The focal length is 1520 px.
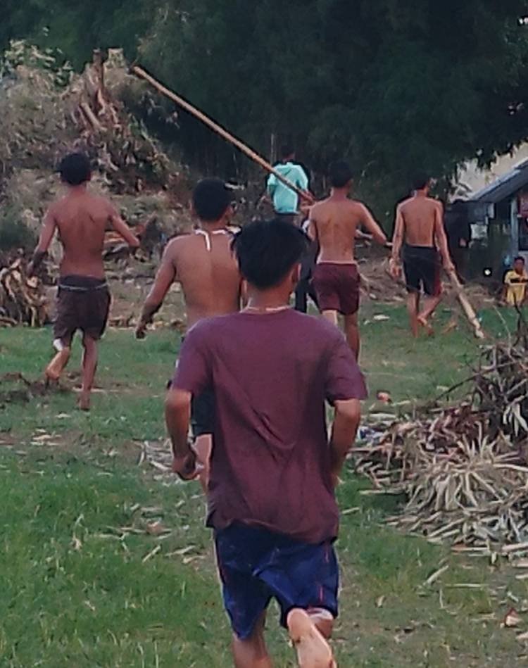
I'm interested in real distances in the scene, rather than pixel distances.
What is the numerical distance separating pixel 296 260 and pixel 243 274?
0.18 meters

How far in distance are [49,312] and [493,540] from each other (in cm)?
1275

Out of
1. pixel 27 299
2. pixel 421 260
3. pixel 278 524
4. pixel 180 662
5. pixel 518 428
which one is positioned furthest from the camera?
pixel 27 299

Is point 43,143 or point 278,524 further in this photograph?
point 43,143

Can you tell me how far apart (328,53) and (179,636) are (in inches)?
643

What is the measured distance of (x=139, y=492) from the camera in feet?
29.2

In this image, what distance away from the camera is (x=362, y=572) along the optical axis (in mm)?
7363

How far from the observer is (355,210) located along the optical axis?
12.6 m

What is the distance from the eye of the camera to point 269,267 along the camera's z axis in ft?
16.1

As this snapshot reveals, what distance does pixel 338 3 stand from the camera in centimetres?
2130

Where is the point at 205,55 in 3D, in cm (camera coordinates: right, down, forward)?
(-85, -409, 2230)

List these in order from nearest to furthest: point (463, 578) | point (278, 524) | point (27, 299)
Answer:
point (278, 524)
point (463, 578)
point (27, 299)

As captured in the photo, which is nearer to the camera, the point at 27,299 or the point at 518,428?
the point at 518,428

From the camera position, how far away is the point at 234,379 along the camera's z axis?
4.78m

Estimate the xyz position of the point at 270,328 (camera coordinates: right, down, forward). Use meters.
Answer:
(0.02, -0.02, 4.83)

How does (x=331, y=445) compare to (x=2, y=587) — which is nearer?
(x=331, y=445)

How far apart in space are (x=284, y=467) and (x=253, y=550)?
0.96 feet

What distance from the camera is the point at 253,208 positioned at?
26.7m

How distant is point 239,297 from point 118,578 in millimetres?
1632

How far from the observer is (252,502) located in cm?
480

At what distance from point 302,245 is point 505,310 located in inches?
627

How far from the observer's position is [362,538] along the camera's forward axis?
7.92 m

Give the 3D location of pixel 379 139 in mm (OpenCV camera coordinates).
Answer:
(1624, -2742, 21438)
